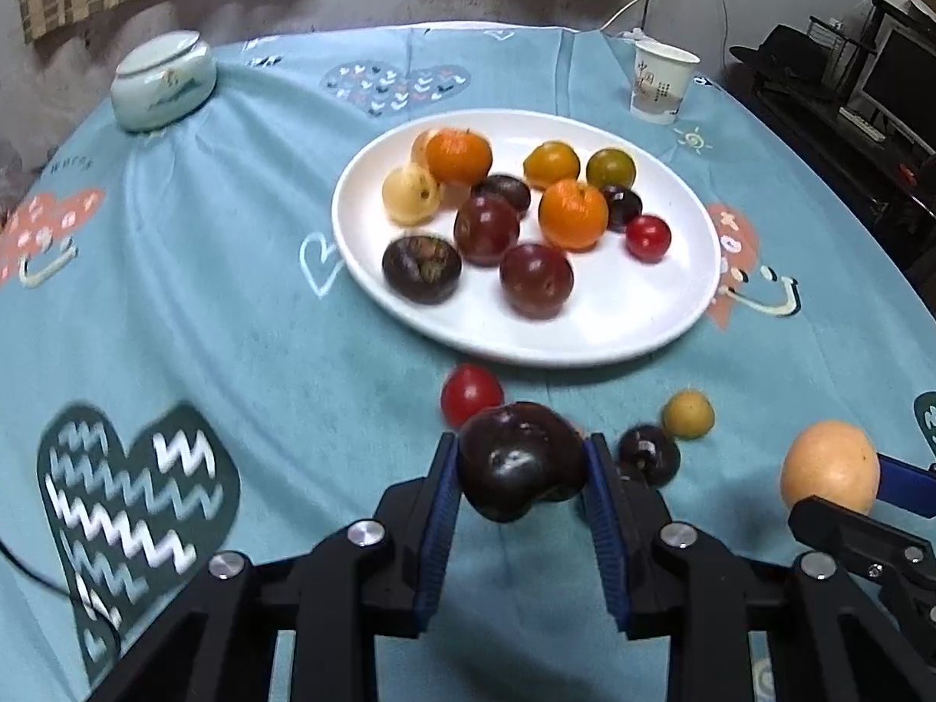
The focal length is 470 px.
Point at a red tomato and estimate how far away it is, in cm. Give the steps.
Position in the image: (471, 390)
Edges: (440, 406), (494, 377)
Span in the image = sqrt((494 - 440)**2 + (406 - 377)**2) = 61 px
True span ~ 2.9 cm
Depth = focal length * true span / span in the image = 470 * 2.9 / 61 = 22.3 cm
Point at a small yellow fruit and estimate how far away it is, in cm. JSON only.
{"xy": [688, 414], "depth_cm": 22.8}
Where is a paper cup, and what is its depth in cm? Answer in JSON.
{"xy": [663, 68], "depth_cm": 42.4}
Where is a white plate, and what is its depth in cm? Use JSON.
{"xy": [624, 311], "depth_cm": 28.3}
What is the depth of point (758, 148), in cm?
44.9
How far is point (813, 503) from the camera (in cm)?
12.7
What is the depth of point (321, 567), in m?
0.068
